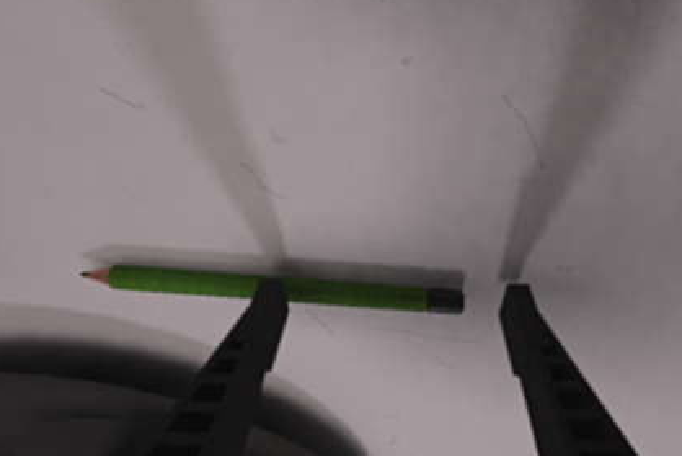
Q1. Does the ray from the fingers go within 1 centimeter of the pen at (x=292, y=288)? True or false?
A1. false

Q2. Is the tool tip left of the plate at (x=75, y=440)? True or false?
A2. false

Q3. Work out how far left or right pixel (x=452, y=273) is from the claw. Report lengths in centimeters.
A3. Looks like 2 centimeters right.

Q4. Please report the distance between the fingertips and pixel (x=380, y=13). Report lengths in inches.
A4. The fingertips are 3 inches from pixel (x=380, y=13).

